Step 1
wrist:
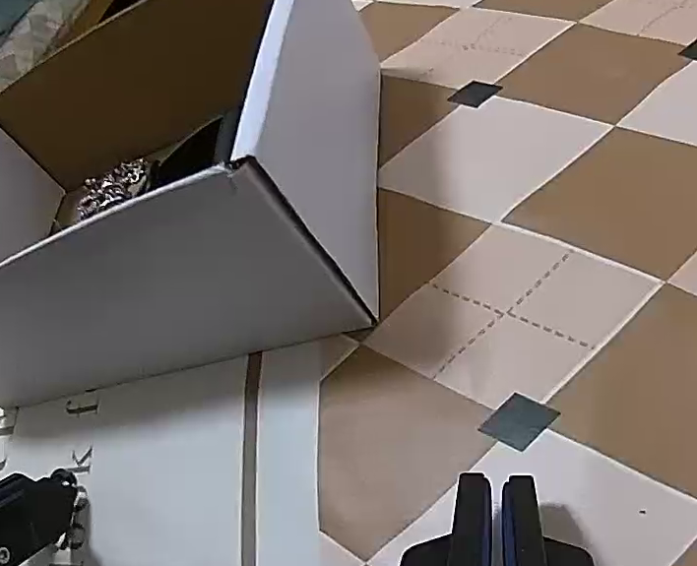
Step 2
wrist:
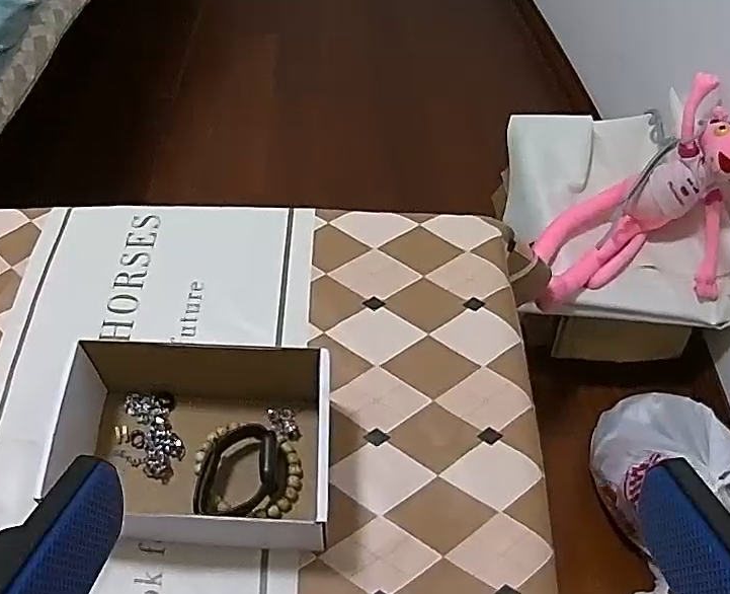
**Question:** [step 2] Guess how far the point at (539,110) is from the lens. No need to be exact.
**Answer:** 146 centimeters

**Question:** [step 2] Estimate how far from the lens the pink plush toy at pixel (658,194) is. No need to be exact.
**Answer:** 87 centimeters

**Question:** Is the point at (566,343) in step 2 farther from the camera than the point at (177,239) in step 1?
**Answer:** yes

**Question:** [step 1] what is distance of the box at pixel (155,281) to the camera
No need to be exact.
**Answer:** 15 centimeters

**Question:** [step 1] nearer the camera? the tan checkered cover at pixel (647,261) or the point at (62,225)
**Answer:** the tan checkered cover at pixel (647,261)

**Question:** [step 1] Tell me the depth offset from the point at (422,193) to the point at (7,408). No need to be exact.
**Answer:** 4 centimeters

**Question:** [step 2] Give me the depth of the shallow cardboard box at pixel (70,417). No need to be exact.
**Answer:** 39 centimeters

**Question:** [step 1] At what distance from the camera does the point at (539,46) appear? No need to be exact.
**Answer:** 21 centimeters

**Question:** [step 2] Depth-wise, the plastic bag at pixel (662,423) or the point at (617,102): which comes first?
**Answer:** the plastic bag at pixel (662,423)

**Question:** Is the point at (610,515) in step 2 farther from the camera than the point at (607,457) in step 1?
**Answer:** yes

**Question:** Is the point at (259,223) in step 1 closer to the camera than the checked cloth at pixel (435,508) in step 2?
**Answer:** yes

